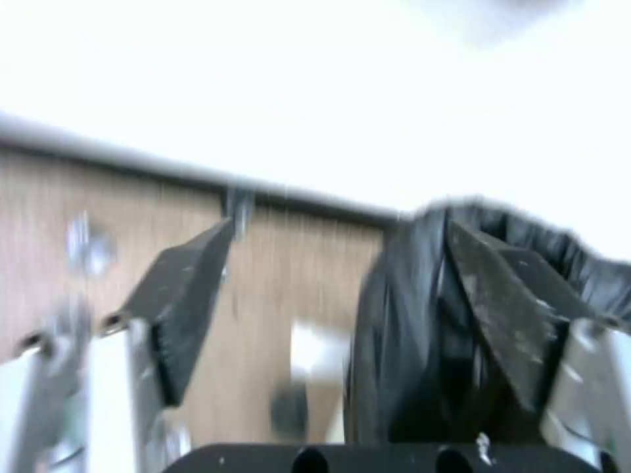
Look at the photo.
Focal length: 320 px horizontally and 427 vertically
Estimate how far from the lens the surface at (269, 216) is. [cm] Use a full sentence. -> The z-distance from the camera to the surface at (269, 216) is 56.7 centimetres.
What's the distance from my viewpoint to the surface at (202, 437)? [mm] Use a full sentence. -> The surface at (202, 437) sits 388 millimetres from the camera.
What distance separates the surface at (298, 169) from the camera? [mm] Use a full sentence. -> The camera is separated from the surface at (298, 169) by 525 millimetres.
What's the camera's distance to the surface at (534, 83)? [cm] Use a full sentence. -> From the viewpoint of this photo, the surface at (534, 83) is 41.1 centimetres away.
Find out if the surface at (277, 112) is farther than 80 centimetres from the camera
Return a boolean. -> False
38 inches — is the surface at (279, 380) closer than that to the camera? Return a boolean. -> True
